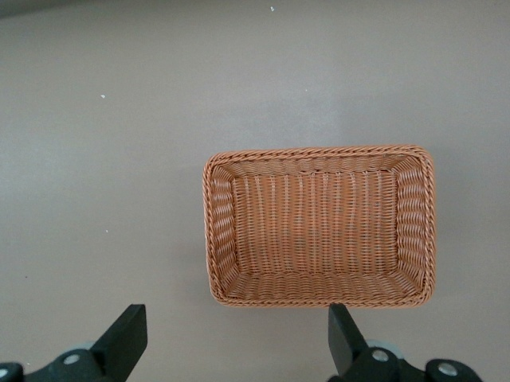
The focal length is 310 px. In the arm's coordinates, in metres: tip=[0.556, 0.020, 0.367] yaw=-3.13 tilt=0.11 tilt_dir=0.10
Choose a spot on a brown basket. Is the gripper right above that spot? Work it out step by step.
Brown basket: at (323, 226)
Where the gripper would land: (275, 209)
Error right in the image ≈ 0.079 m
Error up in the image ≈ -0.028 m
Image right, in the arm's axes = (cos(yaw), sin(yaw)) = (cos(-3.13), sin(-3.13)) = (-1.000, -0.012)
Image up, in the arm's axes = (-sin(yaw), cos(yaw)) = (0.012, -1.000)
Move = error right · image right + error up · image up = 0.079 · (-1.000, -0.012) + (-0.028) · (0.012, -1.000) = (-0.079, 0.027) m
Goal = tip + move = (0.556, 0.020) + (-0.079, 0.027) = (0.477, 0.047) m
Distance to move = √((-0.079)² + 0.027²) = 0.083 m
Lined up (within 0.02 m)? 0.083 ≥ 0.02, so no
